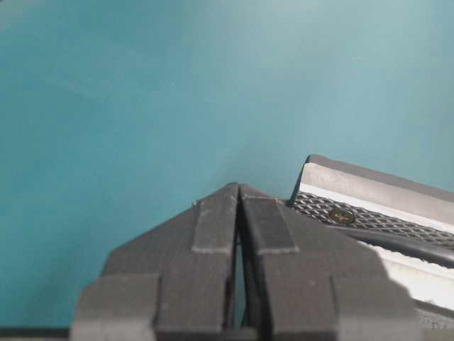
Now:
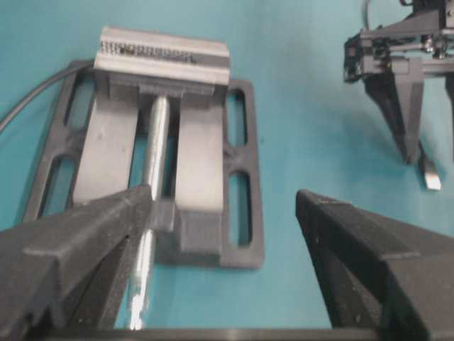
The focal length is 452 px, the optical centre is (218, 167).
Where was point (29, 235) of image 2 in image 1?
on the gripper
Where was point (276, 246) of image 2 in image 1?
out of view
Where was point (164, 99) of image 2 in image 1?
out of view
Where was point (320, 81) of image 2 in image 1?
out of view
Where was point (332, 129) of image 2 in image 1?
out of view
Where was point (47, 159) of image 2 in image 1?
out of view
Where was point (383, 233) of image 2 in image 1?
on the gripper
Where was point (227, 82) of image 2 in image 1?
out of view
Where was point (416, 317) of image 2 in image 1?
on the gripper
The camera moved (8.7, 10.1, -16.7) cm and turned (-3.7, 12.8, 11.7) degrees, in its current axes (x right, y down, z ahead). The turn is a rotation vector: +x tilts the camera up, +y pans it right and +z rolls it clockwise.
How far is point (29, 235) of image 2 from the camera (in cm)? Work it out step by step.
Same point in image 1: it moves with the camera, so can't triangulate
Estimated depth ~ 10.1 cm
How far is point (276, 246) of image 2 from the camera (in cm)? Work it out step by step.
Same point in image 1: out of view, so can't triangulate
Estimated depth ~ 32.6 cm
